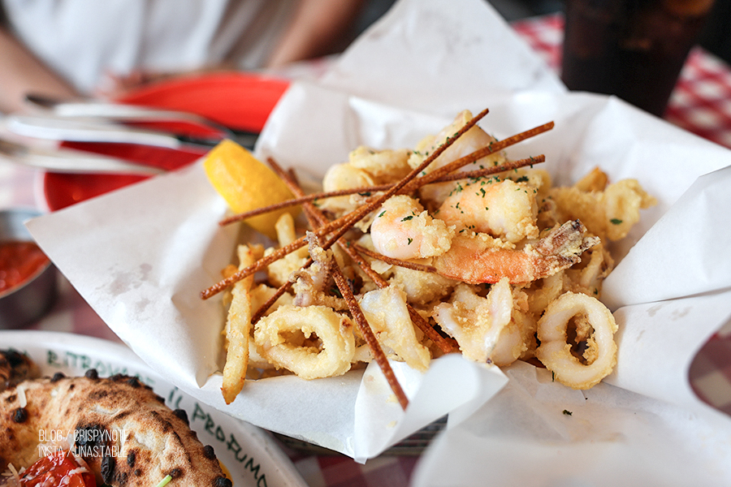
The distance between the lens and the lemon wedge is 12 in.
A string stretched from the spot at (625,277) to the thin breadstick located at (382,188) would measure 4 in.
Looking through the camera, the thin breadstick located at (382,188) is about 10 in away.
Looking at the spot at (625,277) and the spot at (287,140), the camera sits closer to the spot at (625,277).
Straight-line distance, the spot at (621,284) to the lemon wedge located at (247,184): 7 in.
From where the picture was taken, the spot at (621,284) is about 10 in away.
Relative to the camera, the spot at (116,400) sits at a depth of 9 in.
